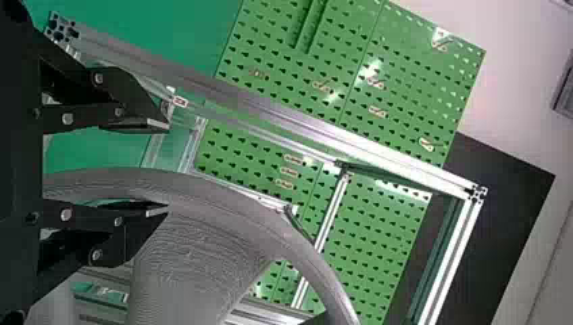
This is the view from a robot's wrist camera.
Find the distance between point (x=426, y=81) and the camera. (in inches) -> 47.6 inches
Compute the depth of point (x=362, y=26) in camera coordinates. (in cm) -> 115.6 centimetres
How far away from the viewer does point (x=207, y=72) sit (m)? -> 0.919 metres
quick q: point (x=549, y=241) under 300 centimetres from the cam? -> yes
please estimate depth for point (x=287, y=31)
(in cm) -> 110.7 centimetres
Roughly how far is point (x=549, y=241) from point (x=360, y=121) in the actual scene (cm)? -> 125.3 centimetres
